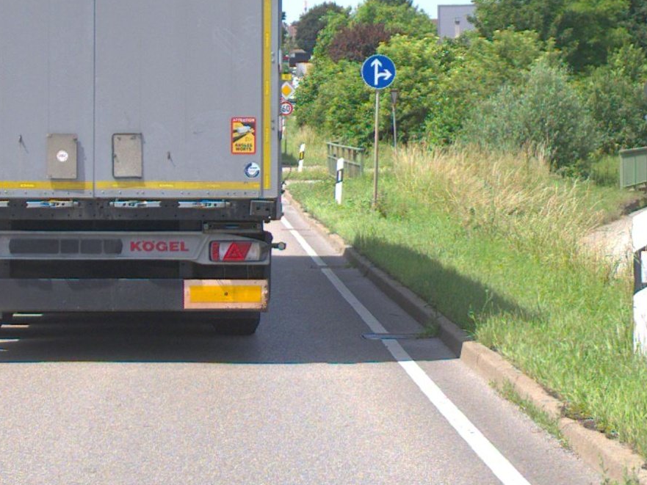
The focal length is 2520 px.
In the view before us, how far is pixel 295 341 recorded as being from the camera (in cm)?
1978

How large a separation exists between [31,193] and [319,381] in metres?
2.26

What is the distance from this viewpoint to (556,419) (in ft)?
44.6

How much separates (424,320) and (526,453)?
9.82m

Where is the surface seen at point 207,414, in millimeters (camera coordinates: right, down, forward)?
(-666, 983, 14487)

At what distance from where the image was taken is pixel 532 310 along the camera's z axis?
19.7m

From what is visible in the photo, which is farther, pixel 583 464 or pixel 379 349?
pixel 379 349

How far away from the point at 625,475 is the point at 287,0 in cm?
627

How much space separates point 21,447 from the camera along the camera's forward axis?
41.7 ft

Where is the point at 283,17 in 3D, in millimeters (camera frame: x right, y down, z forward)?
(-262, -1448, 16239)

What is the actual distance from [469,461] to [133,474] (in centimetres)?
169

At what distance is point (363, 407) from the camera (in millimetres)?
14917

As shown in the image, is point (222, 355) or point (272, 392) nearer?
point (272, 392)

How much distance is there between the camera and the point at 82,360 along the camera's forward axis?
58.8 ft

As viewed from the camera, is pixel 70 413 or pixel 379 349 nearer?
pixel 70 413

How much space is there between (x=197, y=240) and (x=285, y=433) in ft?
22.5

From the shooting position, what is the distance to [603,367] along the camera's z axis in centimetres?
1451

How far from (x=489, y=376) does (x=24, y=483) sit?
6.09 m

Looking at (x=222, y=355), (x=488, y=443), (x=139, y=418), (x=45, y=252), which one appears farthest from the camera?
(x=222, y=355)

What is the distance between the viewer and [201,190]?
16.5 m

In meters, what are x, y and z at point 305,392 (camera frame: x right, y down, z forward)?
(-0.11, 0.95, 16.05)

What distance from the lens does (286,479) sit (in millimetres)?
11679

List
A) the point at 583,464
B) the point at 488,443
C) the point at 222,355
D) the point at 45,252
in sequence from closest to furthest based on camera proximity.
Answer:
the point at 583,464 → the point at 488,443 → the point at 45,252 → the point at 222,355
